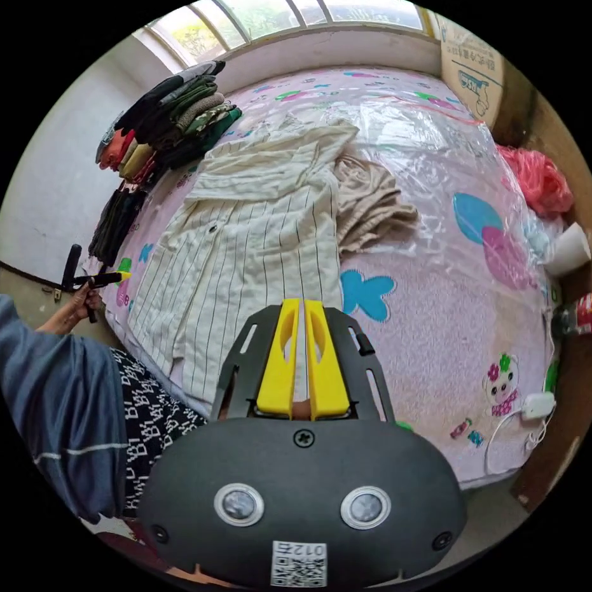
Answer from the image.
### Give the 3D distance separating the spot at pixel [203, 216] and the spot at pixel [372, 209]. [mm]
514

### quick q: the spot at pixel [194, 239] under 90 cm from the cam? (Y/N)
Y

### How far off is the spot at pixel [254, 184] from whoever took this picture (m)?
0.455

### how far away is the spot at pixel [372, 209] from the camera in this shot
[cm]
34.5

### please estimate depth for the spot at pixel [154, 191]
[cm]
84.2

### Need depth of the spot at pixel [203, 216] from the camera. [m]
0.521

